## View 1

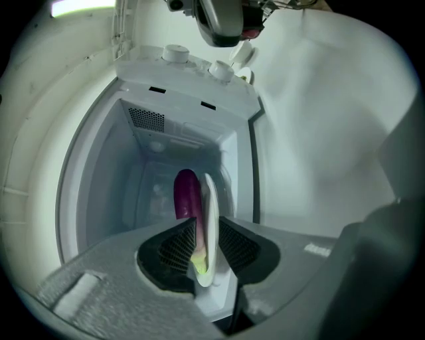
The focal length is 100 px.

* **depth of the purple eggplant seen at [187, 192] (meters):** 0.146
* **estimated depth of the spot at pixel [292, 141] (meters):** 0.110
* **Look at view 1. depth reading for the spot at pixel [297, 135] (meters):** 0.102
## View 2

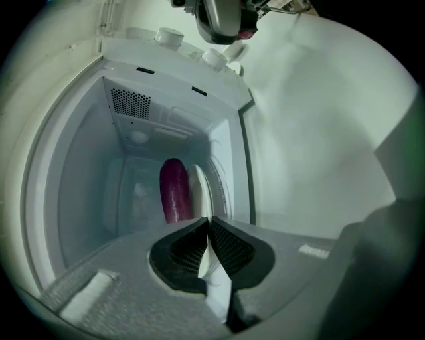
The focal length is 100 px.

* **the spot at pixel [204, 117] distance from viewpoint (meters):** 0.150
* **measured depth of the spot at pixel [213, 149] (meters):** 0.165
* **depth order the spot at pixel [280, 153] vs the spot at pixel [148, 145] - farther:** spot at pixel [148, 145]
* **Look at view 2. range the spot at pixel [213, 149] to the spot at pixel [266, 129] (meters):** 0.089
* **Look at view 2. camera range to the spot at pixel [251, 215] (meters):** 0.138
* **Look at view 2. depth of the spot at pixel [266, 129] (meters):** 0.137
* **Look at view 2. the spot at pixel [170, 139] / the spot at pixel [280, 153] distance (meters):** 0.199
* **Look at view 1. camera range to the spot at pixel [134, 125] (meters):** 0.141
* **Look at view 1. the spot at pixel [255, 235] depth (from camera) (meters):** 0.067
